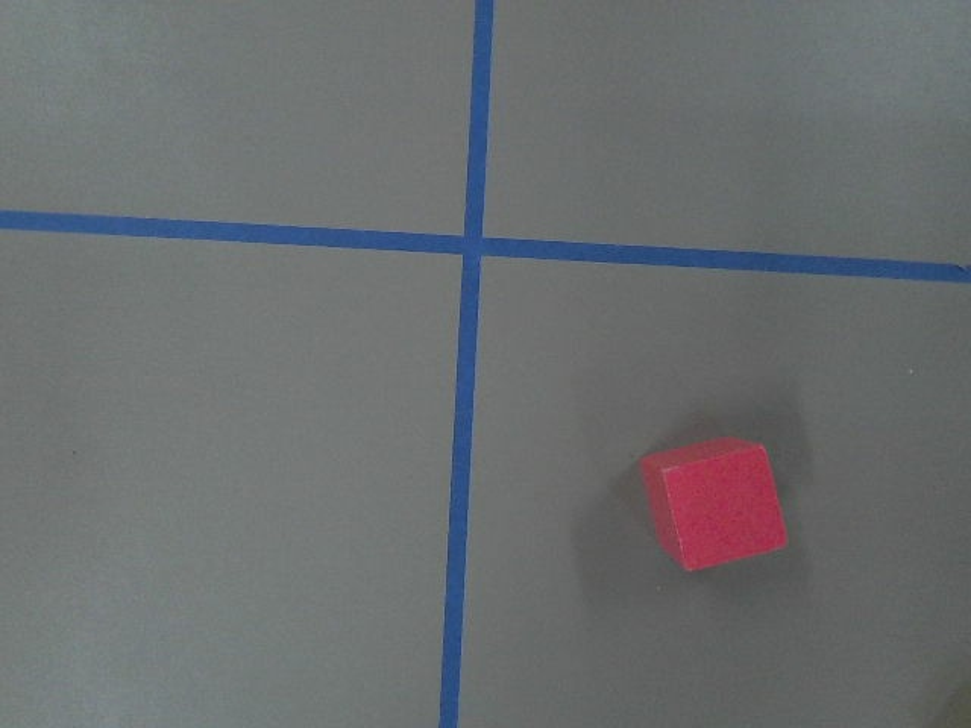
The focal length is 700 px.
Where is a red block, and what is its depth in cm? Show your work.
Position in the image: (713, 499)
Opposite edges: (654, 516), (775, 487)
Size in the image = √((775 − 654)² + (516 − 487)²) = 124 px
Actual size ≈ 6.0 cm
Depth = focal length × actual size / size in the image = 700 × 6.0 / 124 = 33.9 cm
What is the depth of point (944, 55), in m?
0.385
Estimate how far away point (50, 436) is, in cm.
37.8
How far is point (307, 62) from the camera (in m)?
0.381
